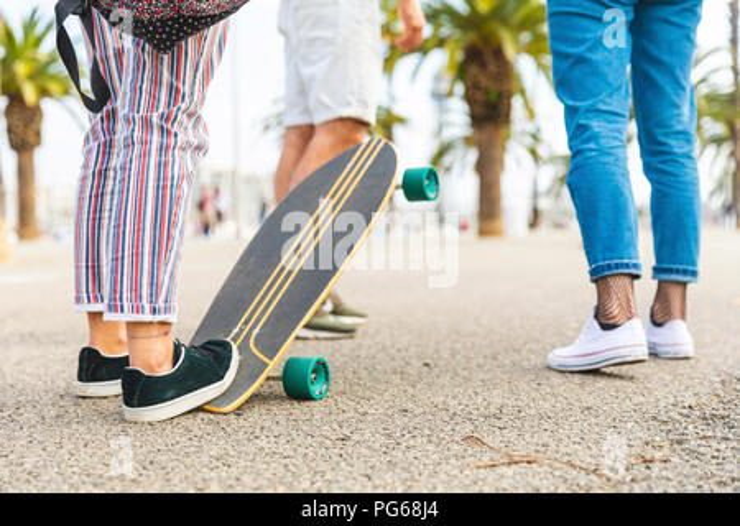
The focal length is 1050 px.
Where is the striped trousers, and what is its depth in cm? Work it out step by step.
Pixel: (140, 173)
Endpoints: (114, 318), (160, 55)
Apparent size = sqrt((160 - 114)**2 + (318 - 55)**2) = 267 px
True size ~ 56.5 cm
Depth = focal length * true size / apparent size = 1050 * 56.5 / 267 = 222.2 cm
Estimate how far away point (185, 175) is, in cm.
225.0
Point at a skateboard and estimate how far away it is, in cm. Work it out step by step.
Pixel: (303, 268)
Endpoints: (208, 410), (385, 140)
Apparent size = sqrt((385 - 208)**2 + (410 - 140)**2) = 323 px
True size ~ 78.4 cm
Depth = focal length * true size / apparent size = 1050 * 78.4 / 323 = 254.9 cm
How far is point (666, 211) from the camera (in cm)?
281.3
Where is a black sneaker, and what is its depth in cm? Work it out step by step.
Pixel: (180, 382)
Endpoints: (124, 408), (237, 354)
Apparent size = sqrt((237 - 124)**2 + (408 - 354)**2) = 125 px
True size ~ 26.5 cm
Depth = focal length * true size / apparent size = 1050 * 26.5 / 125 = 222.6 cm
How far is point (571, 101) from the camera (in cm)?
265.3
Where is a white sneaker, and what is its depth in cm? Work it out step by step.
Pixel: (602, 347)
Endpoints: (548, 360), (643, 337)
Apparent size = sqrt((643 - 548)**2 + (360 - 337)**2) = 98 px
True size ~ 23.6 cm
Depth = focal length * true size / apparent size = 1050 * 23.6 / 98 = 252.9 cm
